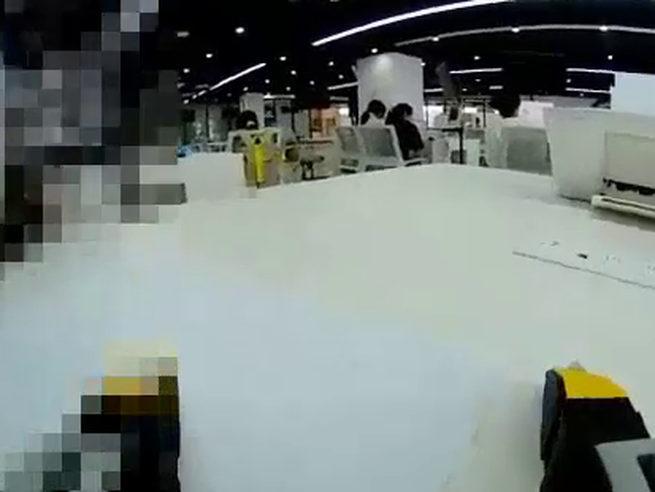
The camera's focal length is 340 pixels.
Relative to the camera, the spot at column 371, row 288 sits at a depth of 21 cm.
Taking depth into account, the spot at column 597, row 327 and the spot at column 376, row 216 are 27 cm apart.
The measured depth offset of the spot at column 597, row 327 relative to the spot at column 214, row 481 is 5 cm.
